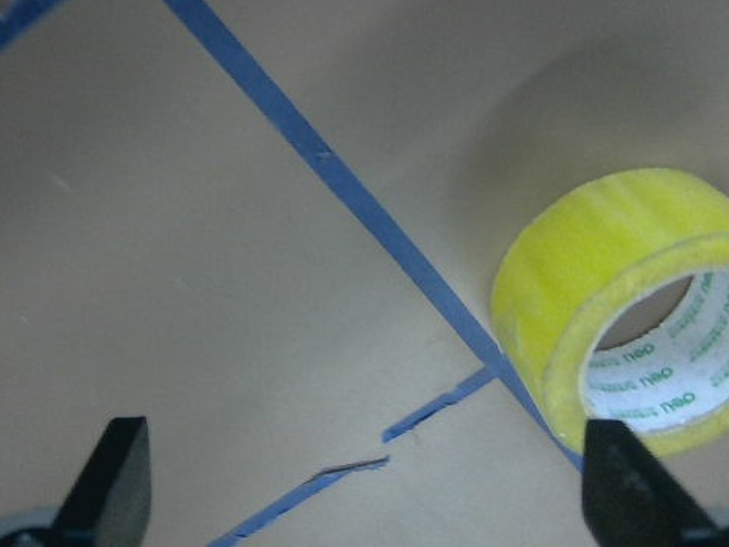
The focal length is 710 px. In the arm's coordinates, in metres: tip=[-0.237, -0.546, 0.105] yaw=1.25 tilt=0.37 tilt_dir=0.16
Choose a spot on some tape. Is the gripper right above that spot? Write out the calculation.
Tape: pixel (637, 231)
Going straight down, the gripper lands at: (283, 204)
Offset right in the picture ≈ 0.118 m
Offset up in the picture ≈ -0.003 m
Picture right, in the arm's axes = (cos(yaw), sin(yaw)) = (cos(1.25), sin(1.25)) = (0.315, 0.949)
Picture up, in the arm's axes = (-sin(yaw), cos(yaw)) = (-0.949, 0.315)
Move = offset right × picture right + offset up × picture up = 0.118 × (0.315, 0.949) + (-0.003) × (-0.949, 0.315) = (0.040, 0.111) m
Goal = tip + move = (-0.237, -0.546) + (0.040, 0.111) = (-0.197, -0.435) m
Distance to move = √(0.040² + 0.111²) = 0.118 m
Lined up (within 0.02 m)? 0.118 ≥ 0.02, so no
